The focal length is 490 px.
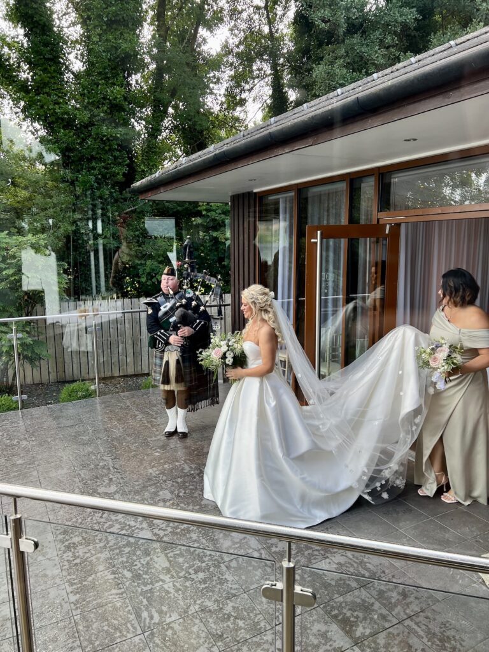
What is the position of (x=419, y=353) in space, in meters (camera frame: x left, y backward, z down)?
(-1.24, -3.48, 0.19)

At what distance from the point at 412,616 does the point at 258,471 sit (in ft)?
5.74

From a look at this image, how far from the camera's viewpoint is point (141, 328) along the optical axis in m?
7.74

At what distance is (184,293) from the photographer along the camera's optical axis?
4965mm

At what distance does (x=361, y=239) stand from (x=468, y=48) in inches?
93.5

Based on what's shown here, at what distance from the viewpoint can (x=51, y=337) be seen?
7.05m

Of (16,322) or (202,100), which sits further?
(202,100)

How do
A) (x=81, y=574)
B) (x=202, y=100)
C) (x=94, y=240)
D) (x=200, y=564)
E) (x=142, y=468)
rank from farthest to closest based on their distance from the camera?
(x=202, y=100), (x=94, y=240), (x=142, y=468), (x=81, y=574), (x=200, y=564)

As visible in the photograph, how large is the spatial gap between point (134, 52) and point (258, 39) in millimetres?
4462

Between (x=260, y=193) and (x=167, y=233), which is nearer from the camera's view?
(x=260, y=193)

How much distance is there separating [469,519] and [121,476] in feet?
8.56

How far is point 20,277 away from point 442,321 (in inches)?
292

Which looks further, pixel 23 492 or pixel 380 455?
pixel 380 455

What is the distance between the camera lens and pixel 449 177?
4066mm

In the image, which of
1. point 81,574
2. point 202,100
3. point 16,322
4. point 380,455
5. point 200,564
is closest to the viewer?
point 200,564

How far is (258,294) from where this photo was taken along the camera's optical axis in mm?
3498

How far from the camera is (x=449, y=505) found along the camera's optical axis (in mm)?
3369

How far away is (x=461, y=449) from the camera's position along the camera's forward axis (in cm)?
335

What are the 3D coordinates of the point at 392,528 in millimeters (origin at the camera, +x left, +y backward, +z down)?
(-933, -3090, 1274)

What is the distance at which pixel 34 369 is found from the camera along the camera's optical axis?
6695mm

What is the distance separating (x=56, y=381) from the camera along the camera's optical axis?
22.8 ft

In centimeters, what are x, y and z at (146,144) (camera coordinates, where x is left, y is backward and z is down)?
(223, -1110, -410)

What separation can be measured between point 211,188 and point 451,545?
5.07m
